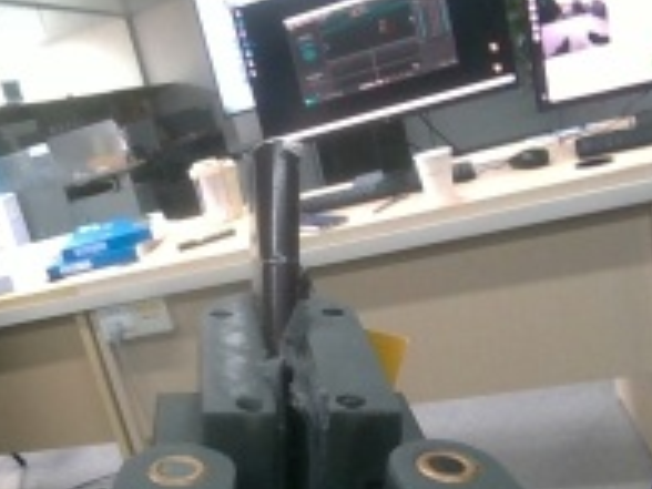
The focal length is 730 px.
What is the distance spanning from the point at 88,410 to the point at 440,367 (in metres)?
0.821

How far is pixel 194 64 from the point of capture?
4.791 m

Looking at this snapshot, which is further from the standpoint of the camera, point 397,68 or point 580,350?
point 397,68

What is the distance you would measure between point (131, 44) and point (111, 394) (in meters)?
3.677

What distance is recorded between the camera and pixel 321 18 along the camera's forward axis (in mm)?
1739

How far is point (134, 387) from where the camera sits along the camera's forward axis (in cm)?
161.5

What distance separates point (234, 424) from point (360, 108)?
1755mm

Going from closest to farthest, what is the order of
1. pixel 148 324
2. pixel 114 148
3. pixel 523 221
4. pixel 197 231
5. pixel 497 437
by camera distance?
pixel 523 221 < pixel 148 324 < pixel 197 231 < pixel 497 437 < pixel 114 148

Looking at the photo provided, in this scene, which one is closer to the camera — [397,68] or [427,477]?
[427,477]

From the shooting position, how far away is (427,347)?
1.513m

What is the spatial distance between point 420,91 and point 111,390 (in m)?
1.009

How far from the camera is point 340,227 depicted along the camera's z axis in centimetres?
145.2

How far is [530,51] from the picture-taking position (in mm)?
1738

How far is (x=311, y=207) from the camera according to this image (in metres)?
1.666

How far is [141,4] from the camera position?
15.480ft

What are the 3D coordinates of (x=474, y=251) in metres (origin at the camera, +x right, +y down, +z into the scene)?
(0.273, 0.016, 1.442)

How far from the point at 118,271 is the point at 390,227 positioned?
60.7 centimetres

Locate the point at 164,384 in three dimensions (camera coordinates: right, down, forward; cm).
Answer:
(-36.9, 32.0, 160.4)

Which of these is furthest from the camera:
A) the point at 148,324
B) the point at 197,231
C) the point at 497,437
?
the point at 497,437

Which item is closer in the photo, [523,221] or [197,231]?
[523,221]

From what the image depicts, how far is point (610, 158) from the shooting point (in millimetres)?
1525

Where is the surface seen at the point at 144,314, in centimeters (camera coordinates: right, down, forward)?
(-40.0, 15.3, 154.9)

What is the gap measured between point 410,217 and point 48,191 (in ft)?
13.327
